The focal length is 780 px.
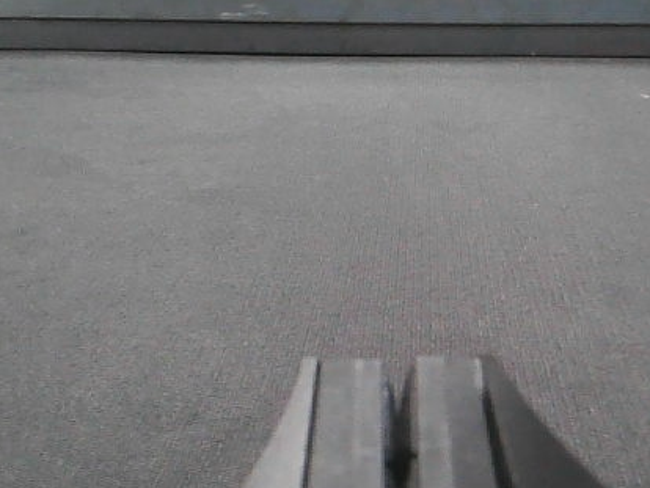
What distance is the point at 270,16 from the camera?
0.96 meters

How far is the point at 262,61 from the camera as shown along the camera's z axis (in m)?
0.96

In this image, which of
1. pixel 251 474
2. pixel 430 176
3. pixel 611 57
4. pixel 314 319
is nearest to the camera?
pixel 251 474

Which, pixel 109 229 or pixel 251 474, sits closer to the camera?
pixel 251 474

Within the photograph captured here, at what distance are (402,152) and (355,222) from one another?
142 mm

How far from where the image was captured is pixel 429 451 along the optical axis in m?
0.10

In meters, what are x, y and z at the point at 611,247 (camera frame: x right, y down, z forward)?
(0.177, 0.002, 0.472)

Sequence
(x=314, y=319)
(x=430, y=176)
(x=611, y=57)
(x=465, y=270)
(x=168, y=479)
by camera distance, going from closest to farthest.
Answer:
(x=168, y=479) < (x=314, y=319) < (x=465, y=270) < (x=430, y=176) < (x=611, y=57)

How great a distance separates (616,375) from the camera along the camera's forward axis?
355 mm

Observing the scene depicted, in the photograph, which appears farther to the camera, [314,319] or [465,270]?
[465,270]

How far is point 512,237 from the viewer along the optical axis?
19.34 inches

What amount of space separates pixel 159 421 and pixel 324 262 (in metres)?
0.16

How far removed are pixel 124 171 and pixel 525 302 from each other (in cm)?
35.2

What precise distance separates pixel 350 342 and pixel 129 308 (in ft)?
0.41

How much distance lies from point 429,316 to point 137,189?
28.0cm

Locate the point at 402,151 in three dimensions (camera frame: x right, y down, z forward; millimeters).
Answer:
(65, -78, 647)

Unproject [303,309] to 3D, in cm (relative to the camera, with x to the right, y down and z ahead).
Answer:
(-1.1, 3.5, 42.3)

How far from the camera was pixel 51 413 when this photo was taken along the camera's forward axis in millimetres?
355

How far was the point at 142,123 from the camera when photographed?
0.74 meters

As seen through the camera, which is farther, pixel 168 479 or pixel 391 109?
pixel 391 109

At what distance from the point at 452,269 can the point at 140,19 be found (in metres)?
0.69

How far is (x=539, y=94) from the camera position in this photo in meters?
0.78

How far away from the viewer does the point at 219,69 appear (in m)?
0.92
